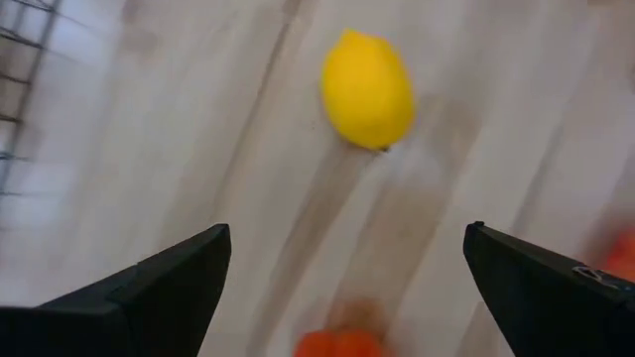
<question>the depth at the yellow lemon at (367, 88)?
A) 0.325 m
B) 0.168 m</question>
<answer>B)</answer>
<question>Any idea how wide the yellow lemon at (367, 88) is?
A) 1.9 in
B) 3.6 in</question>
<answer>A)</answer>
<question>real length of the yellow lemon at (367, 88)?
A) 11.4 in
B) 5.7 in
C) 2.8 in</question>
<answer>C)</answer>
